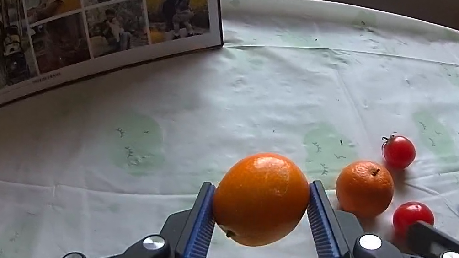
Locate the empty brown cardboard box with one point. I don't see an empty brown cardboard box.
Can you see the big orange? (yes/no) yes
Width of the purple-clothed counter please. This photo doesn't show any purple-clothed counter.
